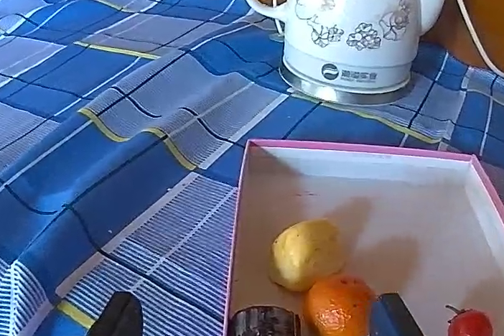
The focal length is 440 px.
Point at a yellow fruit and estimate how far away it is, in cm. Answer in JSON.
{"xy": [307, 250], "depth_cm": 24.8}
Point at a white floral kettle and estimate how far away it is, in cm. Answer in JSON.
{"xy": [355, 14], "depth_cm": 39.1}
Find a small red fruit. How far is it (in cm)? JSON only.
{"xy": [471, 332], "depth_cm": 21.1}
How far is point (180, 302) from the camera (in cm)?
24.8
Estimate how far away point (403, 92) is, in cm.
46.3
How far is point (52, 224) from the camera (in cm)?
26.0
